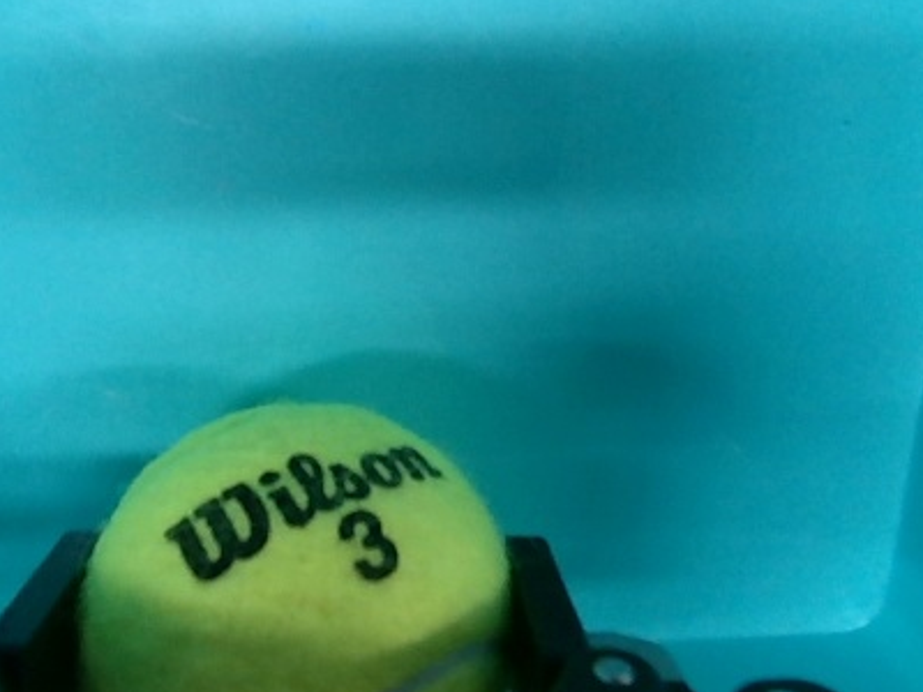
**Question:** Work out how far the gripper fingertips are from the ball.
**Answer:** ~5.1 cm

